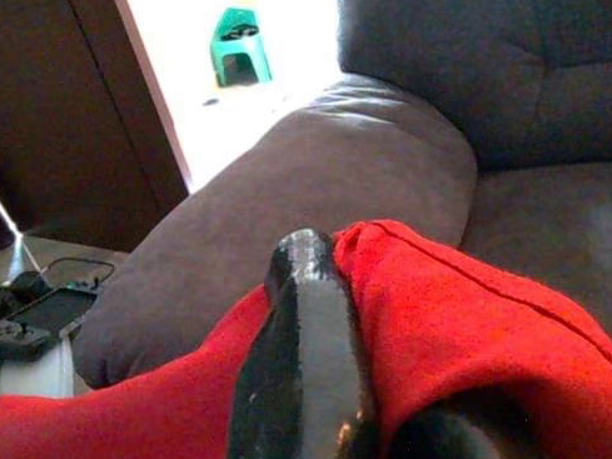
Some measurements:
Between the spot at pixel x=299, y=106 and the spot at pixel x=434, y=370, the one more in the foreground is the spot at pixel x=434, y=370.
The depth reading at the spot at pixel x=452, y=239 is 54.1 cm.
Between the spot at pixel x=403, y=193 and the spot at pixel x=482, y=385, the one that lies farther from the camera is the spot at pixel x=403, y=193.
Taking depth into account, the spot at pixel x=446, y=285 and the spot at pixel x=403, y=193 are 46.4 cm apart.
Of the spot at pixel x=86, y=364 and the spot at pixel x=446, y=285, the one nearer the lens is the spot at pixel x=446, y=285.
